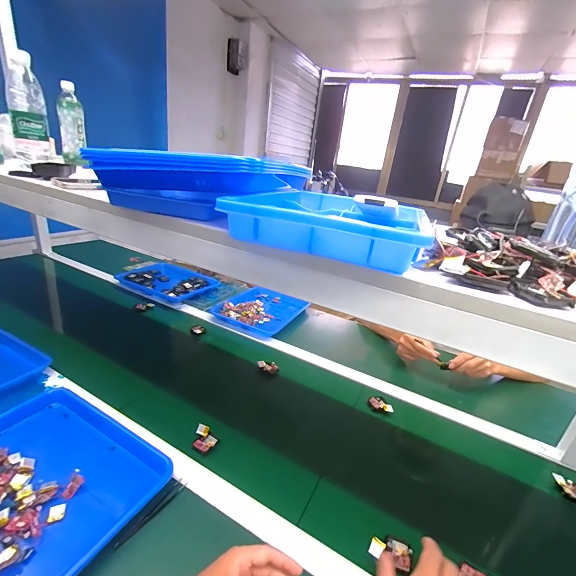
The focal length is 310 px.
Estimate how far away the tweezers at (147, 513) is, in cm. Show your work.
Edge pixels: (112, 549), (180, 481)
True span parallel to the image plane ≈ 14.4 cm
Span in the image = √((180 − 112)² + (549 − 481)²) = 96 px
Depth = focal length × true span ÷ span in the image = 310 × 14.4 ÷ 96 = 46.5 cm
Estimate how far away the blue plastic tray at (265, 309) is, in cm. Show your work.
Edge pixels: (209, 311), (310, 304)
True span parallel to the image plane ≈ 36.7 cm
Span in the image = √((310 − 209)² + (311 − 304)²) = 101 px
Depth = focal length × true span ÷ span in the image = 310 × 36.7 ÷ 101 = 112.6 cm
